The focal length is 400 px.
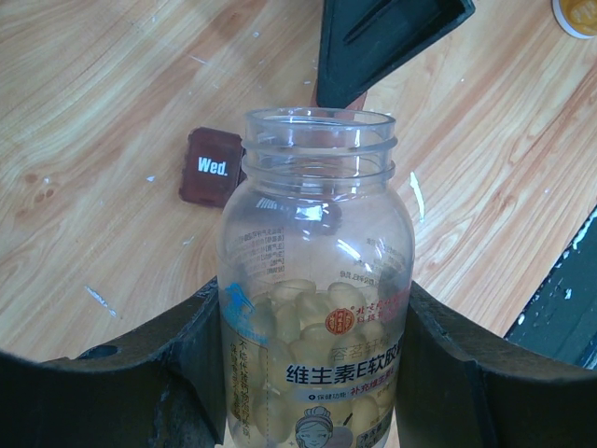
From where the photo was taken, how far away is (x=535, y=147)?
0.28 metres

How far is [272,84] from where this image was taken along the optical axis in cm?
24.0

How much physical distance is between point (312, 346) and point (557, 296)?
266 mm

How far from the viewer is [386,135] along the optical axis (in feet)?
0.27

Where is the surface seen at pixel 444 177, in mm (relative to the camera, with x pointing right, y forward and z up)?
(96, 261, 30)

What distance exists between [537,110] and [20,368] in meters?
0.32

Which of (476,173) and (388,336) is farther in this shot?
(476,173)

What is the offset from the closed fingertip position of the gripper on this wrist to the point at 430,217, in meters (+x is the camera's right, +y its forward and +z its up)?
(0.080, 0.110, 0.023)

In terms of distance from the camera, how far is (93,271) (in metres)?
0.22

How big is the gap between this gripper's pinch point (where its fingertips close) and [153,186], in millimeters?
122

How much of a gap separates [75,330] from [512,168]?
0.945 feet

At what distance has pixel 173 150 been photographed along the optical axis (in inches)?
9.01

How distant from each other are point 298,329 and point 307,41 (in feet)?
0.68

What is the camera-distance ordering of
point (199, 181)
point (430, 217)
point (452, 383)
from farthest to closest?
1. point (430, 217)
2. point (199, 181)
3. point (452, 383)

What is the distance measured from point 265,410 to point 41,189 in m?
0.19

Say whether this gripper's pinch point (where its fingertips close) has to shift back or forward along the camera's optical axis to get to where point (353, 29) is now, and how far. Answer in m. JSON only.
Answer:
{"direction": "forward", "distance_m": 0.028}

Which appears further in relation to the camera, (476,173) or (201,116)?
(476,173)

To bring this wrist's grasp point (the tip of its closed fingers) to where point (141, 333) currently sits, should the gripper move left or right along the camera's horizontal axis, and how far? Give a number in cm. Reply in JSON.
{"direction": "left", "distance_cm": 3.9}

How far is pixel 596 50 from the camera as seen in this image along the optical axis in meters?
0.29

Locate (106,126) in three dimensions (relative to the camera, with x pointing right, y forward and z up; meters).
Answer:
(-0.103, 0.222, 0.053)

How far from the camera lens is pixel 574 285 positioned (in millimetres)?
280

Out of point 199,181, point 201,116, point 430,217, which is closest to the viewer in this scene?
point 199,181

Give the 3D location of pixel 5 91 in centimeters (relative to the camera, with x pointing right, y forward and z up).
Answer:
(-15.1, 21.3, 6.8)

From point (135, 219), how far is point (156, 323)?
14.4 cm

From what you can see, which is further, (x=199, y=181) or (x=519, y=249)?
(x=519, y=249)

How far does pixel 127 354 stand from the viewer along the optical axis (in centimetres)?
7.2

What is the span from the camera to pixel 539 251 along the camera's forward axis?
10.81 inches
